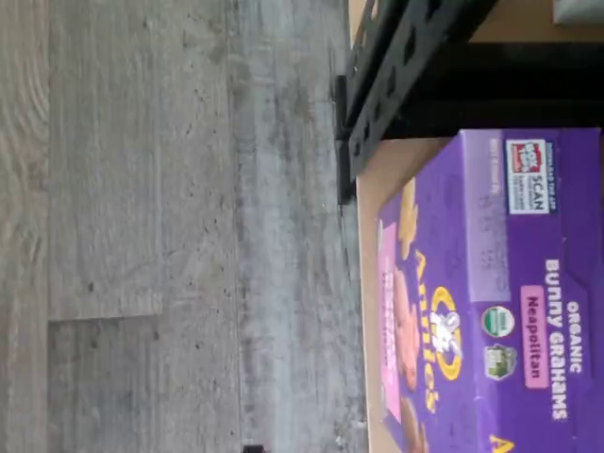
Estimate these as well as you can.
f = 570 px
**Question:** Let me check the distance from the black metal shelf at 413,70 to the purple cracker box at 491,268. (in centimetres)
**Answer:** 8.7 cm

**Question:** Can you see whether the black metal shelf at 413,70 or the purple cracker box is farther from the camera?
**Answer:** the black metal shelf

